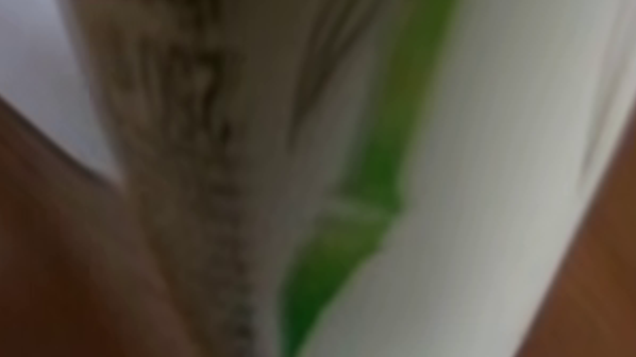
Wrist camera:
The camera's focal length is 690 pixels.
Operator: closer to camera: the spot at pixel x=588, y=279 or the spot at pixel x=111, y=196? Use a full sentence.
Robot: Of the two, the spot at pixel x=588, y=279 and the spot at pixel x=111, y=196, the one nearest the camera is the spot at pixel x=111, y=196.
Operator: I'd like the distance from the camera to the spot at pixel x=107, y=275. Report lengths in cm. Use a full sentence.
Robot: The range from the camera to the spot at pixel x=107, y=275 is 22.5 centimeters.
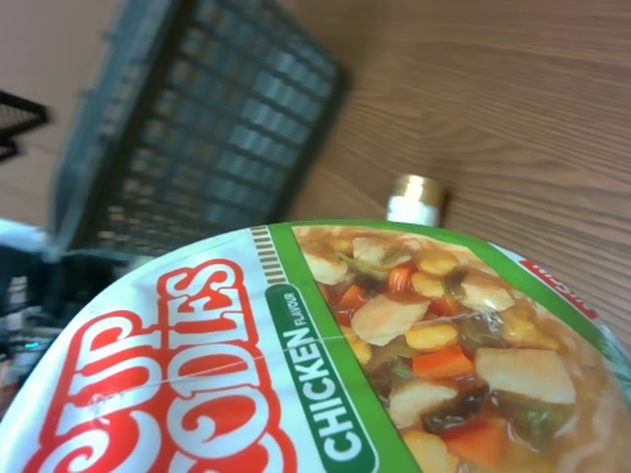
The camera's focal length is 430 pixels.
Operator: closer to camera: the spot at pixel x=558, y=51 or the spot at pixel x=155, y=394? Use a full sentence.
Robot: Of the two, the spot at pixel x=558, y=51 and the spot at pixel x=155, y=394, the one nearest the camera is the spot at pixel x=155, y=394.
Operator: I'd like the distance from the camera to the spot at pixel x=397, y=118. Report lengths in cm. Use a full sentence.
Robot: The range from the camera to the spot at pixel x=397, y=118 is 53.4 centimeters.
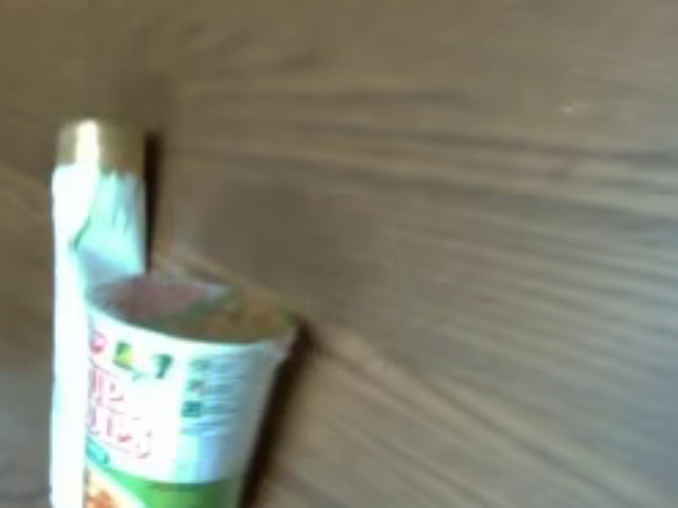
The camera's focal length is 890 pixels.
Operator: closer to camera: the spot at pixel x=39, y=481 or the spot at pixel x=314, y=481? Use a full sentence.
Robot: Of the two, the spot at pixel x=39, y=481 and the spot at pixel x=314, y=481, the one nearest the camera is the spot at pixel x=314, y=481.
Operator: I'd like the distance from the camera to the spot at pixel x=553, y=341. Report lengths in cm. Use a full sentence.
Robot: The range from the camera to the spot at pixel x=553, y=341 is 37.0 centimeters.
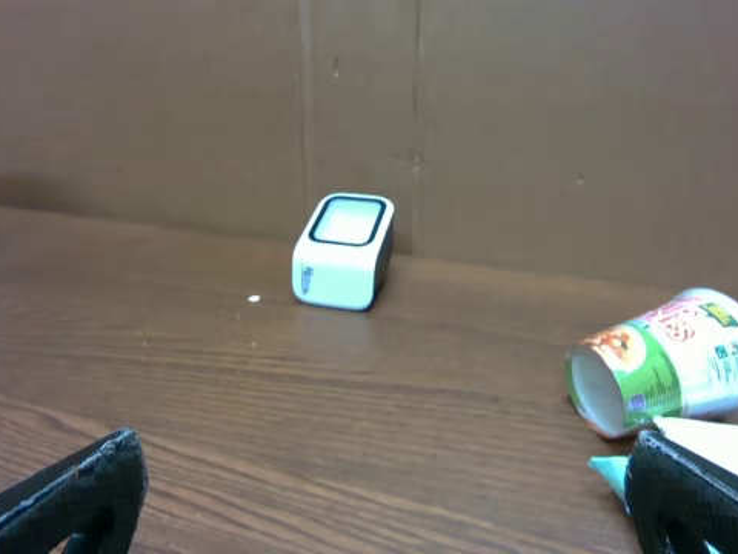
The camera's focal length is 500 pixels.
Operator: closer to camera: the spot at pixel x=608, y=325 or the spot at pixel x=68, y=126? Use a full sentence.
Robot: Of the two, the spot at pixel x=608, y=325 and the spot at pixel x=68, y=126, the one nearest the camera is the spot at pixel x=608, y=325.
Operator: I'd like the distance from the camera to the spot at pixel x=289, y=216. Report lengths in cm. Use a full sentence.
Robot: The range from the camera to the spot at pixel x=289, y=216 is 70.0 centimeters.
